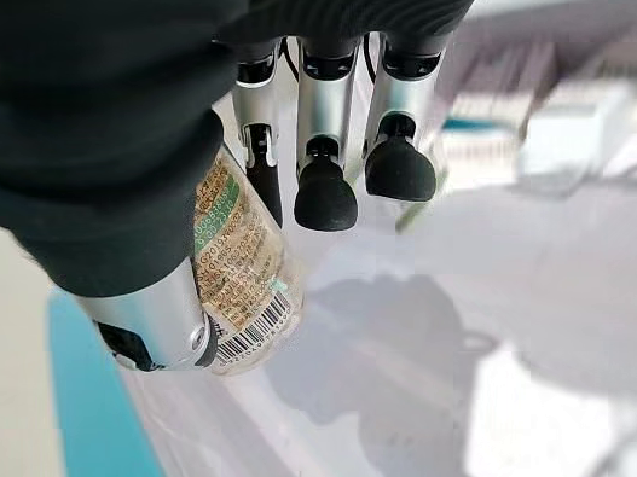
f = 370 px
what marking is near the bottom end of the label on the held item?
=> a black and white barcode
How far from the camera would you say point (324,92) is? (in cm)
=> 9.8 centimeters.
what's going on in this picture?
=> a robot hand with black and silver fingers is holding a clear container with a printed label over a pale surface, with some blurry boxes in the background.
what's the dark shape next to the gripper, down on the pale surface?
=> the hand's shadow
